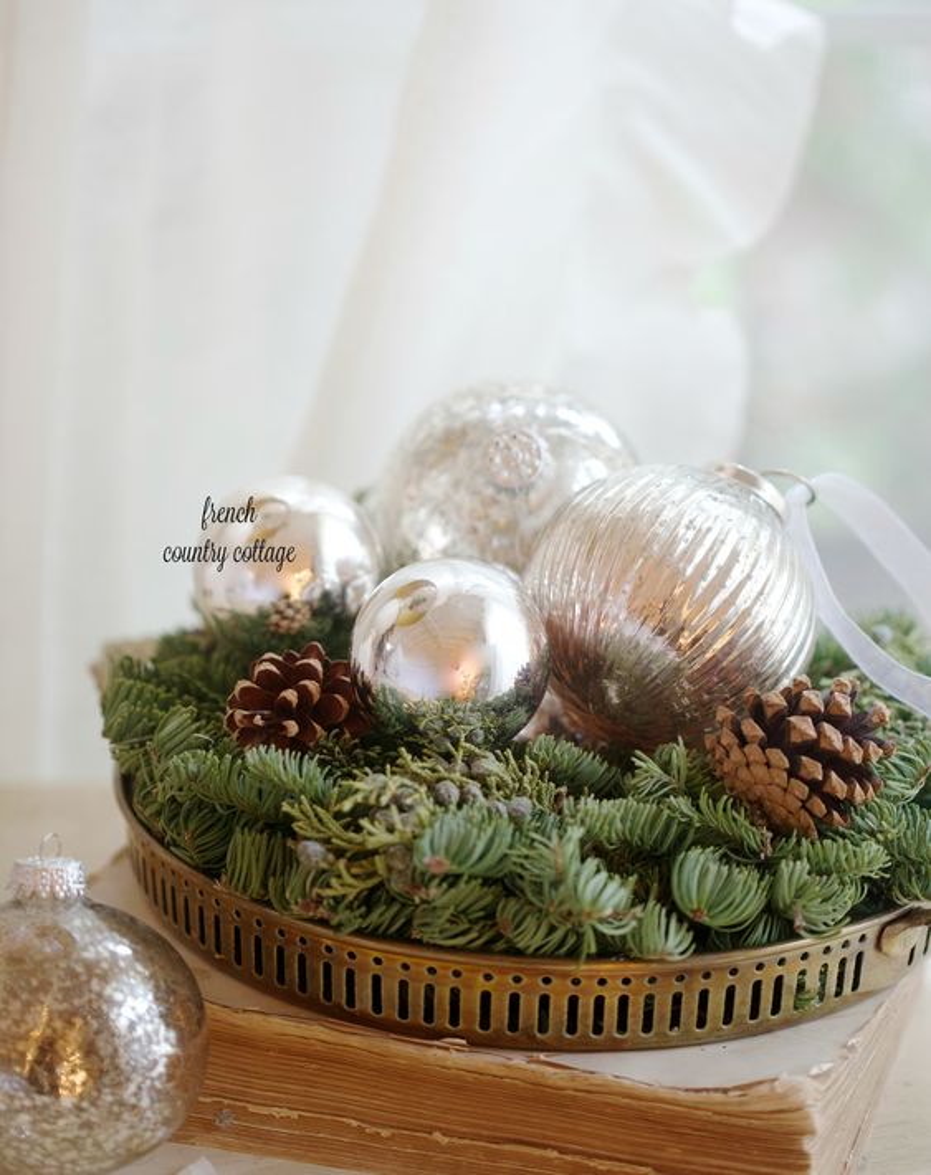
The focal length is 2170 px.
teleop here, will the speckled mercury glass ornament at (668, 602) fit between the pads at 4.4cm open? no
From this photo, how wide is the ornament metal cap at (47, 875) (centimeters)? 2.2
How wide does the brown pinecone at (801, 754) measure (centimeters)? 5.6
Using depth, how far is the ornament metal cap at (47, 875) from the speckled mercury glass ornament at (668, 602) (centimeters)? 22.4
